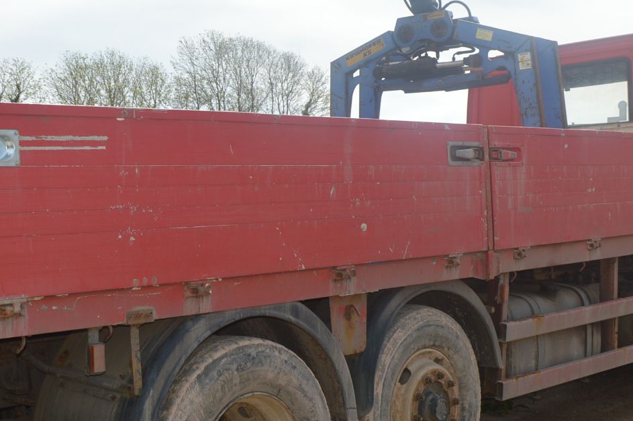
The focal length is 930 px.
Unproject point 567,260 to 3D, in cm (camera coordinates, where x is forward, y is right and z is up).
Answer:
(667, 169, -34)

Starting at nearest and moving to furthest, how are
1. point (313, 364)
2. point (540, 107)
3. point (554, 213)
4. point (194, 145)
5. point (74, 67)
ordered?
point (194, 145) < point (313, 364) < point (554, 213) < point (540, 107) < point (74, 67)

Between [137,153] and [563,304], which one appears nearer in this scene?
[137,153]

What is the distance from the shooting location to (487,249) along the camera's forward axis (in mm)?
5728

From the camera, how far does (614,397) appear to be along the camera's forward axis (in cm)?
856

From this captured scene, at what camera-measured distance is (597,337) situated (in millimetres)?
7296

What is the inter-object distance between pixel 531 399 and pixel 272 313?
408cm

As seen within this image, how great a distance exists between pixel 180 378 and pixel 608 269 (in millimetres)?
4513

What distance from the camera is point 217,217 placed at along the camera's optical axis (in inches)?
157

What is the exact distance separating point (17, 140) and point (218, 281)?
1.14 m

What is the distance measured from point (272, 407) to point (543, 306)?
9.64 ft

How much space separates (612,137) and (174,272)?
4254mm

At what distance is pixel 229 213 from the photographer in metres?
4.05

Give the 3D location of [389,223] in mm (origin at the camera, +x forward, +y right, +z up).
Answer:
(4928, 371, -69)

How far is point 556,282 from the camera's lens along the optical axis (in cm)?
740

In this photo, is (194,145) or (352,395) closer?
(194,145)

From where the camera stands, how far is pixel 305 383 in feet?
14.4

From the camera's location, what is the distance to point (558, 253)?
6571mm

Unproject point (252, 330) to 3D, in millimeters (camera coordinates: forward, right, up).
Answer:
(4495, -309, -578)

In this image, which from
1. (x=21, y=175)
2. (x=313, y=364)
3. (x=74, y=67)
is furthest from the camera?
(x=74, y=67)

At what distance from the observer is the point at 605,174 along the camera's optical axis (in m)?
6.93

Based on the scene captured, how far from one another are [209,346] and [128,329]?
15.8 inches

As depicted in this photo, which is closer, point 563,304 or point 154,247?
point 154,247
